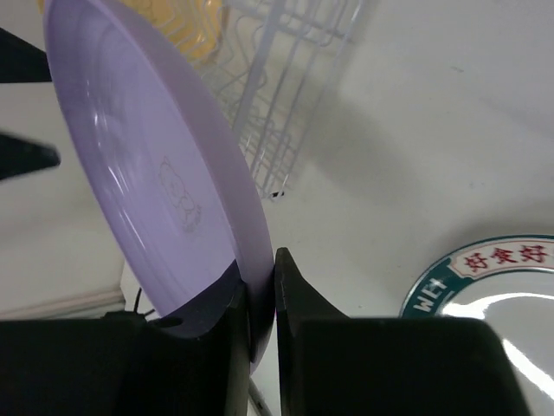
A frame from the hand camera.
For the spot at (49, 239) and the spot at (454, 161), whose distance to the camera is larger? The spot at (49, 239).
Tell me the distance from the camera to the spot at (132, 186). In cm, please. 23.1 cm.
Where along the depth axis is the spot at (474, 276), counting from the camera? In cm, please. 21.9 cm.
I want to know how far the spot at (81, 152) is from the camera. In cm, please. 23.2 cm.
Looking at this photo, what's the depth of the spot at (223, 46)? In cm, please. 45.7 cm.
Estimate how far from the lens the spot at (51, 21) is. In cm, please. 15.6 cm.
